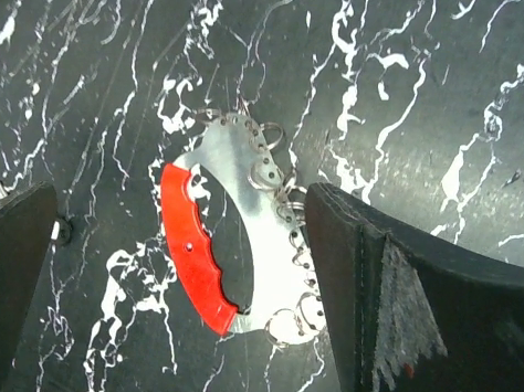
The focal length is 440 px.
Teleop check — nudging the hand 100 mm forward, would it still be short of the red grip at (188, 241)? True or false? False
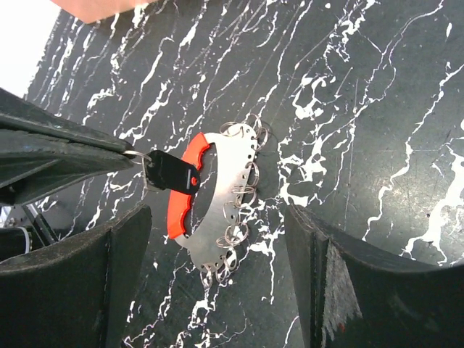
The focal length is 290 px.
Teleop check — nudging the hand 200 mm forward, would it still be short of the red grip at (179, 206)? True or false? False
